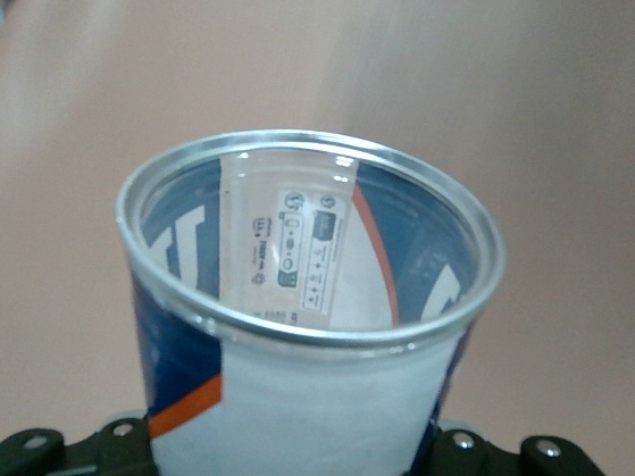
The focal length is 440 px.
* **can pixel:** (307, 357)
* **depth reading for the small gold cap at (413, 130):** not in view
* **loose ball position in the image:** not in the image
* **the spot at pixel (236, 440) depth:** 9.2 cm
